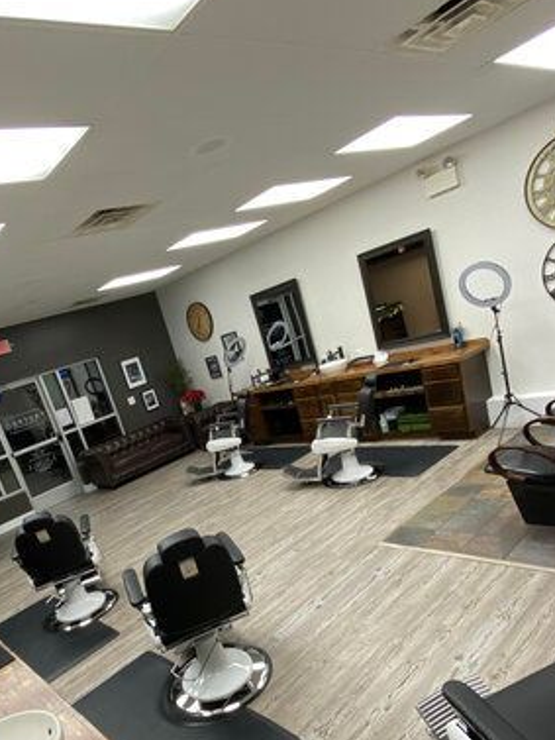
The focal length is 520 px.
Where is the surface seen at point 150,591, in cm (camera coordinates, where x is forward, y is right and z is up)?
(240, -65, -113)

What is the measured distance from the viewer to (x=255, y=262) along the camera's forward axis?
27.2 feet

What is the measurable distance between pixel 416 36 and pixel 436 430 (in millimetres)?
4095

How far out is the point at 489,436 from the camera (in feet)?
19.2

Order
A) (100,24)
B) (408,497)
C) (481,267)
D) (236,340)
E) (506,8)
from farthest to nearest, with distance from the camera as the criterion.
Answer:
(236,340)
(481,267)
(408,497)
(506,8)
(100,24)

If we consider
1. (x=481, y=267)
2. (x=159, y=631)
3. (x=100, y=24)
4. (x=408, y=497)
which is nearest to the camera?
(x=100, y=24)

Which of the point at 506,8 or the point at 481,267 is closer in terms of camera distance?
the point at 506,8

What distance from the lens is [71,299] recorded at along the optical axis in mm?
7490

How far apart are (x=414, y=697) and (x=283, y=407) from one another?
5.55 metres

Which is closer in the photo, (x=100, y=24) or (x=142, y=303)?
(x=100, y=24)

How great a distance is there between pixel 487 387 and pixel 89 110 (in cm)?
518

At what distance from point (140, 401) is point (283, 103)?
23.2 feet

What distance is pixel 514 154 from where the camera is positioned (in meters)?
5.77

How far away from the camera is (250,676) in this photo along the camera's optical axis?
2711mm

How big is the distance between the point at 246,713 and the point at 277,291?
629cm

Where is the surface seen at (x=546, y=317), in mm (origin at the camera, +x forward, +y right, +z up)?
(5810, 2669, 433)

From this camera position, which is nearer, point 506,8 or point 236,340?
point 506,8

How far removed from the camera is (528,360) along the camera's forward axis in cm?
598

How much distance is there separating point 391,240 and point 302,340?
1872 mm

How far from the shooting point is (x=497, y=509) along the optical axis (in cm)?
413

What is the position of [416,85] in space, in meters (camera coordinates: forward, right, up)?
(3.66, 0.80, 1.65)

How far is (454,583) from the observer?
327 cm

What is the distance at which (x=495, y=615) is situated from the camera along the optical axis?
289cm
